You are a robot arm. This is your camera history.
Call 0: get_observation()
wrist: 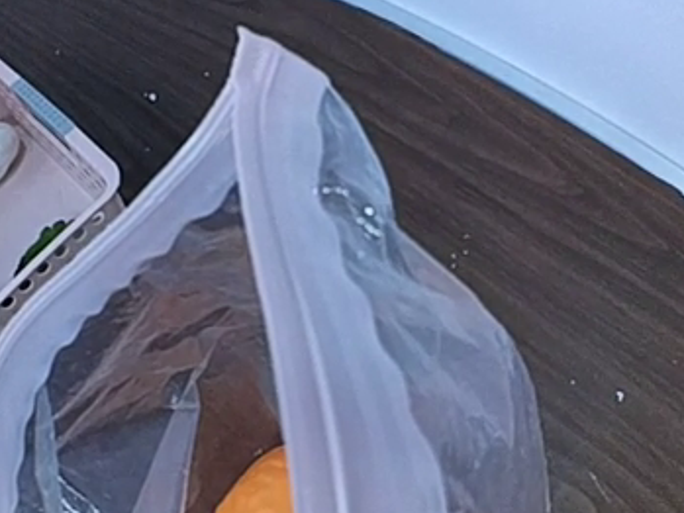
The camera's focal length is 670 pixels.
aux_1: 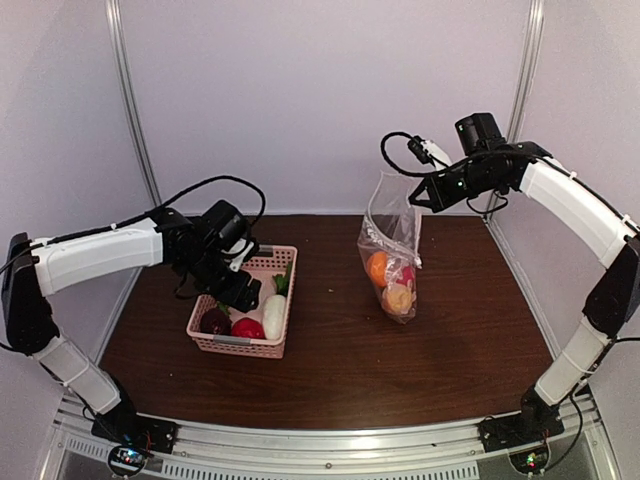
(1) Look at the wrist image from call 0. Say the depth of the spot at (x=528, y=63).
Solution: Maybe 506 millimetres.
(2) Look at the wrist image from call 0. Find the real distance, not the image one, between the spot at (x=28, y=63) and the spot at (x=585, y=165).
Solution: It comes to 484 millimetres.
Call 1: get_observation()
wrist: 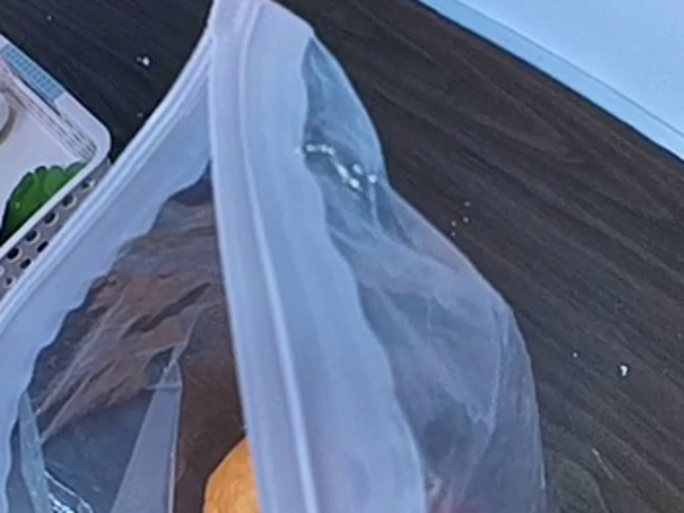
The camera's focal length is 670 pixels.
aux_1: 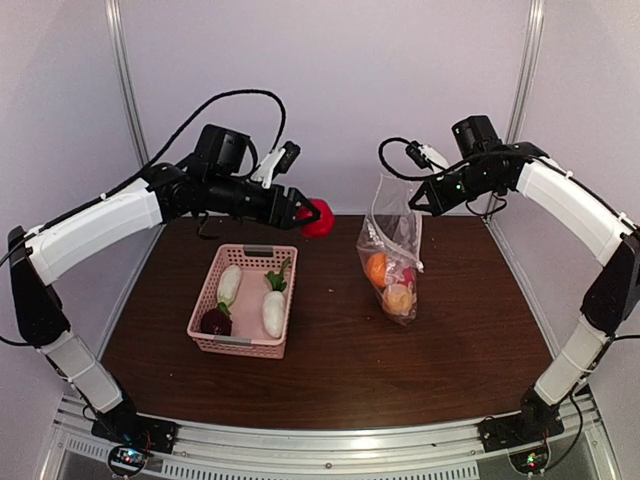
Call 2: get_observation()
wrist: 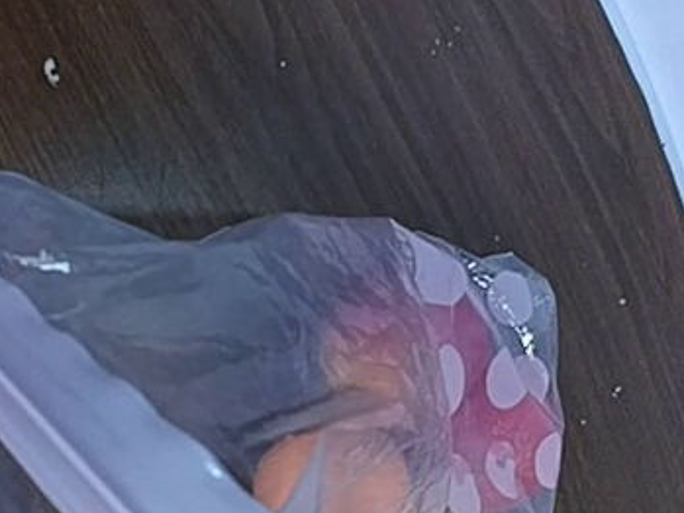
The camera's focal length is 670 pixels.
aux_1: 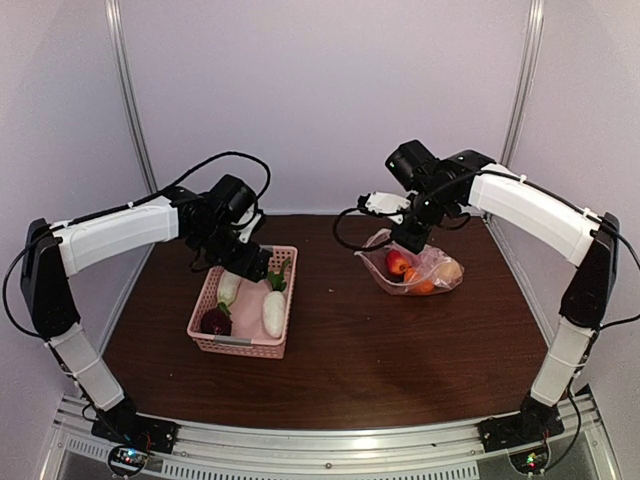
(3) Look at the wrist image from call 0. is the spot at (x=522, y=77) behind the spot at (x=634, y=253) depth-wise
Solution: Yes.
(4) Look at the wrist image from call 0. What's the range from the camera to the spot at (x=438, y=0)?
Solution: The depth is 520 millimetres.
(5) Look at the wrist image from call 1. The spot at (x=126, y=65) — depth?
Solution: Estimated at 495 millimetres.
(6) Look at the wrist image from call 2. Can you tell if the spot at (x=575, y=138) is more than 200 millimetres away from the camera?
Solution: Yes.
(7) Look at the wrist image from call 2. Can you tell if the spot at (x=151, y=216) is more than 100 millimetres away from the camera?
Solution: Yes.
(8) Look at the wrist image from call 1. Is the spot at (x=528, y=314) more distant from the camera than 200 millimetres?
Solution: Yes.
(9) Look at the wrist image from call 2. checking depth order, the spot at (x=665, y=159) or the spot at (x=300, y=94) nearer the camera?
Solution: The spot at (x=300, y=94) is closest.
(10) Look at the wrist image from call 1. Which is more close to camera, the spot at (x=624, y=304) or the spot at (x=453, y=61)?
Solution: That's the spot at (x=624, y=304).
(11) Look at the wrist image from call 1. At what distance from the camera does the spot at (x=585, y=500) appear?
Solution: Estimated at 342 millimetres.
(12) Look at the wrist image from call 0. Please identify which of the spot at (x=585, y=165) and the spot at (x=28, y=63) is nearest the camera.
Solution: The closer one is the spot at (x=585, y=165).
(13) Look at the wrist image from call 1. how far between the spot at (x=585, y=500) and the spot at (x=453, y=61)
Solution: About 316 millimetres apart.
